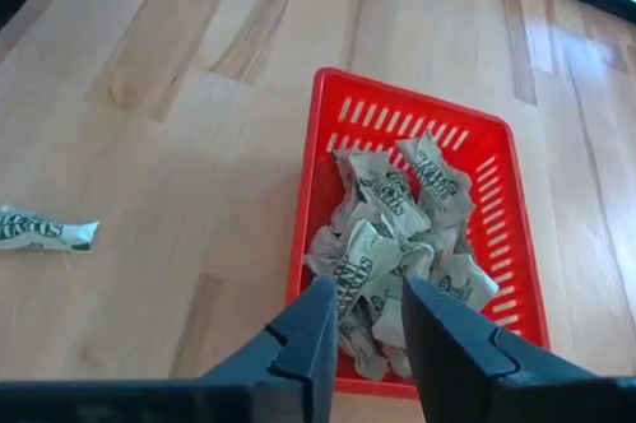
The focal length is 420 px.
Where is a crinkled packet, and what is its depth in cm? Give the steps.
Location: (445, 199)
Endpoints: (422, 135), (457, 222)
Apparent size = sqrt((457 - 422)^2 + (222 - 135)^2) = 94 px
Actual size: about 5.2 cm
Distance from the camera = focal length * actual size / apparent size = 420 * 5.2 / 94 = 23.2 cm
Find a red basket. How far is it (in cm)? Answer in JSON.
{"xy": [368, 114], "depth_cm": 22.4}
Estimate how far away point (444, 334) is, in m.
0.079
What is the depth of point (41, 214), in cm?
18.8
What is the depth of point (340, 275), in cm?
17.5
